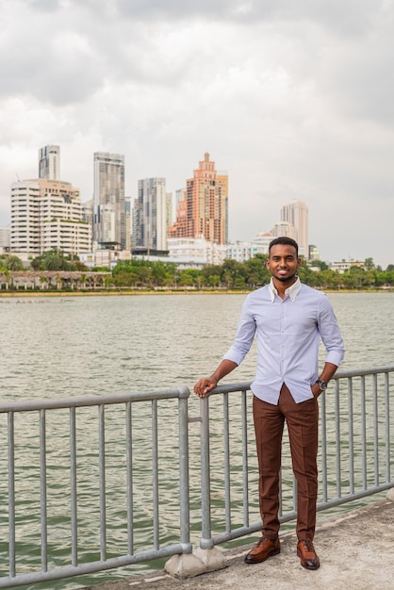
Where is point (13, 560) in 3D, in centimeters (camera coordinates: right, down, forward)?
(-122, 176, 452)

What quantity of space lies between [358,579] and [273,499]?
2.67 ft

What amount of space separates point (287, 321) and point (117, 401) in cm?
133

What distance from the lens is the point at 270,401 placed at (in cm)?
491

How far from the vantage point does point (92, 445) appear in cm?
1481

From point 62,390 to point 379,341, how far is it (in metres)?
28.5

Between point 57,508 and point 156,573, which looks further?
point 57,508

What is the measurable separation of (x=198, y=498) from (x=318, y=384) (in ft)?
21.2

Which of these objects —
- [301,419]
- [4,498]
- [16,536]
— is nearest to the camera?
[301,419]

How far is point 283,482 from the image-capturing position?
11.6 m

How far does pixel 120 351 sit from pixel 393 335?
78.8 ft

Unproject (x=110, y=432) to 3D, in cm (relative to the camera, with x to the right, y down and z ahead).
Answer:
(-202, 322, 1600)

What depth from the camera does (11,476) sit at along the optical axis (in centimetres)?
449

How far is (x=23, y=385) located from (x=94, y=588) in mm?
22859

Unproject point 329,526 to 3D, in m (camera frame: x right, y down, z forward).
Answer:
(1.12, 1.95, 5.76)

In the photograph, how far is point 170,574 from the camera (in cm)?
491

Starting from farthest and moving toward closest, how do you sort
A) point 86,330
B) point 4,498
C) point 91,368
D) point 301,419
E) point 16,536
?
point 86,330 → point 91,368 → point 4,498 → point 16,536 → point 301,419

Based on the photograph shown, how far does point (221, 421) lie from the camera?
16.8 m

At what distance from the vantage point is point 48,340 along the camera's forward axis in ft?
162

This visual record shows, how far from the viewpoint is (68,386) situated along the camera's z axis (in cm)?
2623

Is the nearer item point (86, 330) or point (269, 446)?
point (269, 446)

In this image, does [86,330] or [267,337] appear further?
[86,330]

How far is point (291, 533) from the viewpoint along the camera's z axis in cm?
568
